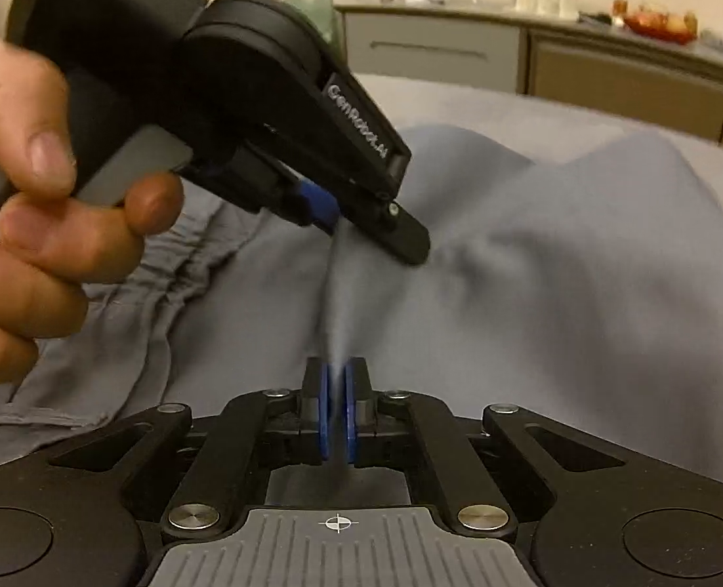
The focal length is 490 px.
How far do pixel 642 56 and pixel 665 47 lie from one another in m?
0.074

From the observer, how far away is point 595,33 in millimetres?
1059

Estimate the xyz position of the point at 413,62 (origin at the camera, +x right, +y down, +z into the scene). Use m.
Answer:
(0.169, -0.724, 1.408)

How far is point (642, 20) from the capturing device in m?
1.047

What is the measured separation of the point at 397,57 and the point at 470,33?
0.268m

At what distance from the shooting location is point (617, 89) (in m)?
1.096

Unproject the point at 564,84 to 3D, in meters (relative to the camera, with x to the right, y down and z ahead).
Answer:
(0.566, -0.569, 1.173)

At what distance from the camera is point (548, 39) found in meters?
1.144

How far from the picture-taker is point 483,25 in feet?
4.000

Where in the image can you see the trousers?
[563,269]

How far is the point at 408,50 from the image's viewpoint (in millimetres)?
1394

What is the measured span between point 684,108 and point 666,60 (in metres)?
0.136

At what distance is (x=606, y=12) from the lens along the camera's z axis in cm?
124.6

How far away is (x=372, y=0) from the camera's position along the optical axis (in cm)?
146.9
